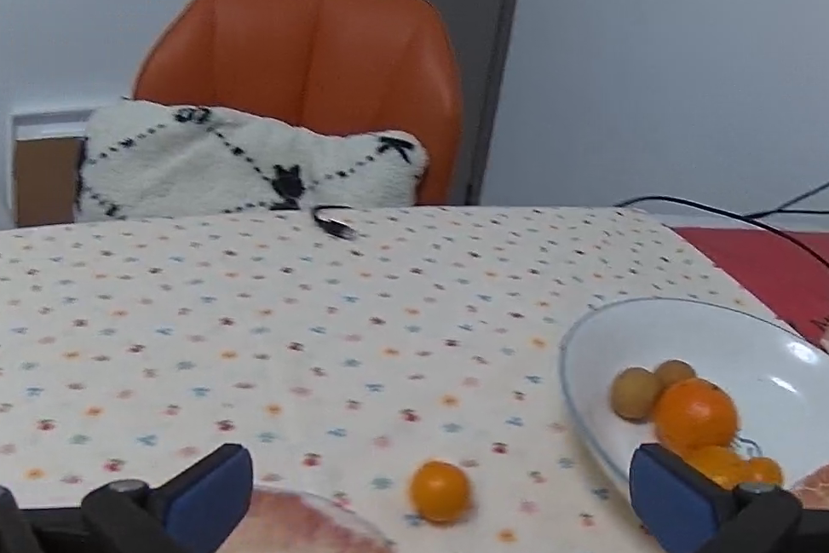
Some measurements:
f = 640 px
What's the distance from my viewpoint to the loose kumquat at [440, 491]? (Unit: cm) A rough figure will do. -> The loose kumquat at [440, 491] sits about 25 centimetres away.
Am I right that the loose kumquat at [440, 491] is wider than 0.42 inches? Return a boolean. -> true
